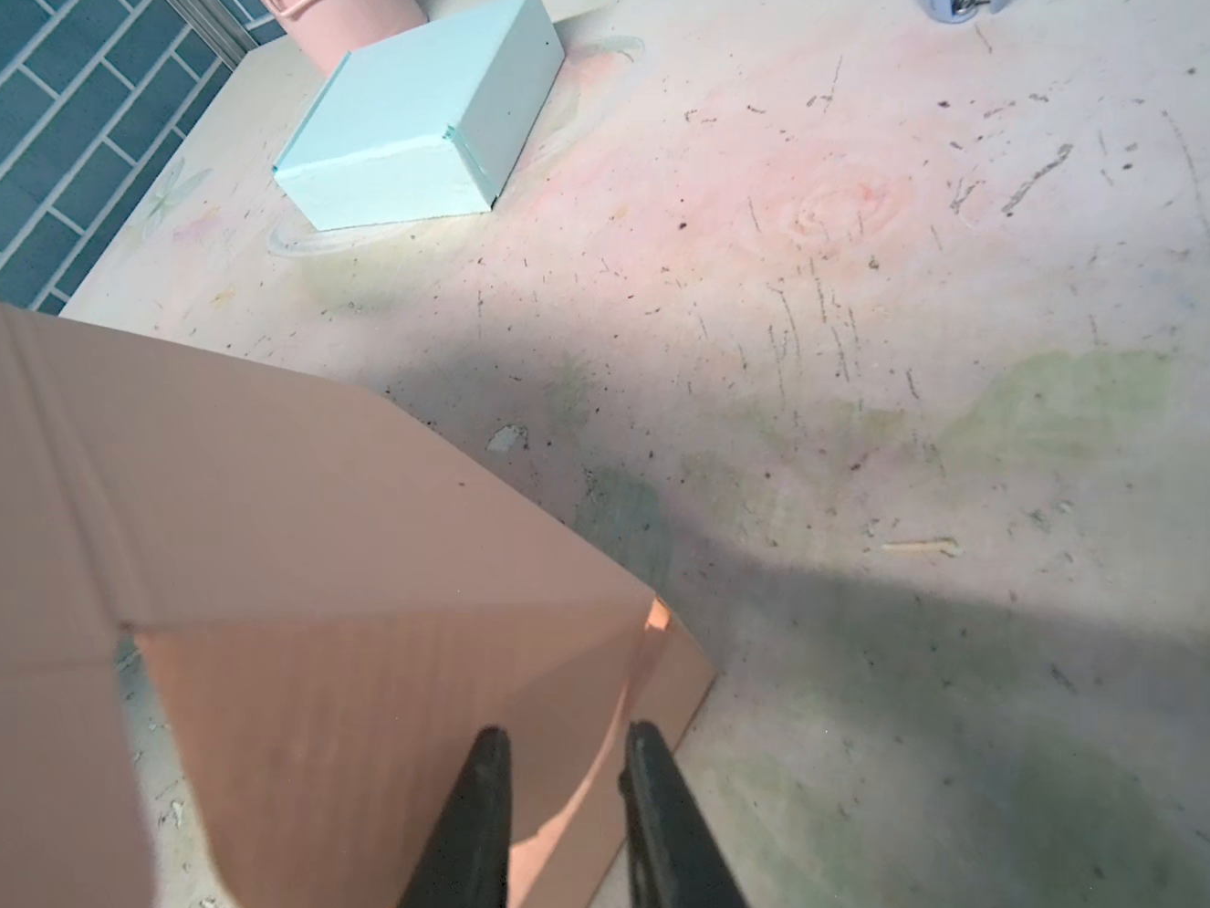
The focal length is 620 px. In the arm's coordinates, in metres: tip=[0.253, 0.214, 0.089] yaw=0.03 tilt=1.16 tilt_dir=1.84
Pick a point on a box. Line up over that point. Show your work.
Box: at (406, 143)
Spot straight below the gripper: (708, 803)
Error right in the image ≈ -0.094 m
Error up in the image ≈ 0.262 m
Image right, in the arm's axes = (cos(yaw), sin(yaw)) = (cos(0.03), sin(0.03)) = (1.000, 0.030)
Image up, in the arm's axes = (-sin(yaw), cos(yaw)) = (-0.030, 1.000)
Move = error right × image right + error up × image up = -0.094 × (1.000, 0.030) + 0.262 × (-0.030, 1.000) = (-0.102, 0.259) m
Goal = tip + move = (0.253, 0.214) + (-0.102, 0.259) = (0.151, 0.473) m
Length of the move = √((-0.102)² + 0.259²) = 0.278 m
Lined up before moving (within 0.02 m)? 0.278 ≥ 0.02, so no
